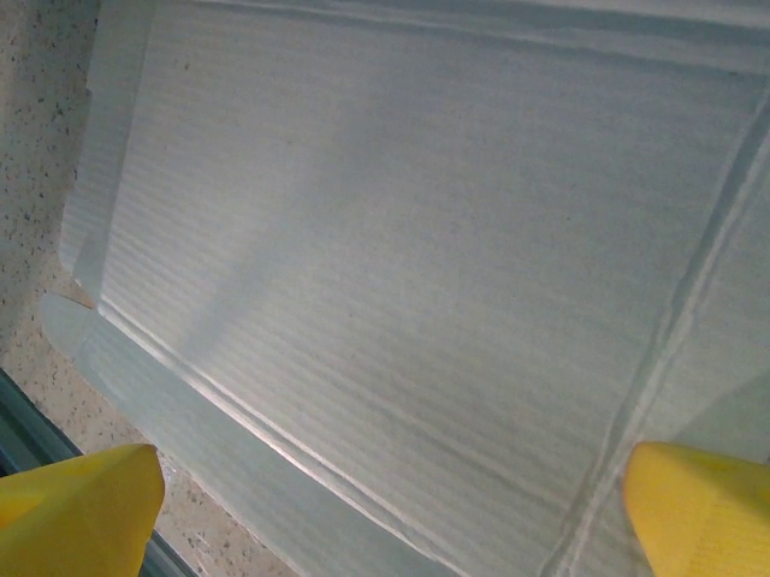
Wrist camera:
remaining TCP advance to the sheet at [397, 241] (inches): 1.8
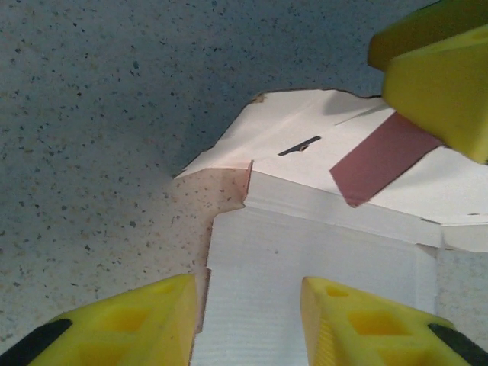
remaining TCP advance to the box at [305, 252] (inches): 4.6
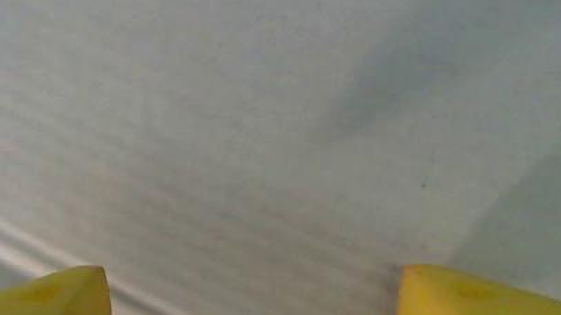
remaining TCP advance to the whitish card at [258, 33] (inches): 1.0
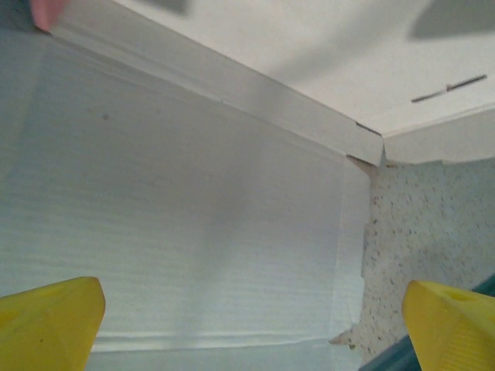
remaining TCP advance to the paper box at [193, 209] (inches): 2.6
